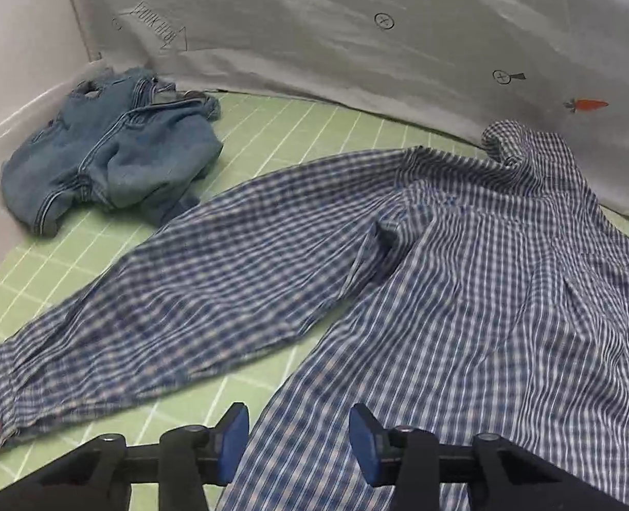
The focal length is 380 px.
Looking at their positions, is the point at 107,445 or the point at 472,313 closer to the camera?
the point at 107,445

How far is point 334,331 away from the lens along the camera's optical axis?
0.271 m

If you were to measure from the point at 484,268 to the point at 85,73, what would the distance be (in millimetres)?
697

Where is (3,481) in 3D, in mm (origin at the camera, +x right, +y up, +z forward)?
(-218, -145, 163)

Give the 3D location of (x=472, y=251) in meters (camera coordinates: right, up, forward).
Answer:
(0.156, 0.008, 0.358)

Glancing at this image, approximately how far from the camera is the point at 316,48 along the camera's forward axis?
1.819 feet

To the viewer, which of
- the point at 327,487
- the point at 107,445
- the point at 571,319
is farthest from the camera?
the point at 571,319

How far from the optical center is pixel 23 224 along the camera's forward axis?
35.2 cm

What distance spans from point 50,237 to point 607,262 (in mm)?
653

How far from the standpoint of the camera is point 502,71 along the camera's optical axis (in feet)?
1.545

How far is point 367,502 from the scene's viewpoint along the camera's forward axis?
0.193 metres

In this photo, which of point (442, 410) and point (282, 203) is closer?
point (442, 410)

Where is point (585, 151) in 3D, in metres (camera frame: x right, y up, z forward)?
(0.436, 0.190, 0.494)

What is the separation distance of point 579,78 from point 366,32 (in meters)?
0.323

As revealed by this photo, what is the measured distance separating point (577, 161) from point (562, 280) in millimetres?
342

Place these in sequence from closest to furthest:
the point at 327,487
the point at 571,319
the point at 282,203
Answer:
the point at 327,487, the point at 571,319, the point at 282,203

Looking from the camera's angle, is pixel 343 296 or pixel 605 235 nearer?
pixel 343 296

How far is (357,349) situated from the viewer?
0.849ft

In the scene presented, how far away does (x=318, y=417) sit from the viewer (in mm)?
230

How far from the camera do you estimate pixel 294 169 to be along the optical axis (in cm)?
37.5

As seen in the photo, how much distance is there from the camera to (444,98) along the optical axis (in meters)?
0.549

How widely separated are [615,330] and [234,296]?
14.95 inches

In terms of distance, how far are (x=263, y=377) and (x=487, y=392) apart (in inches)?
6.36
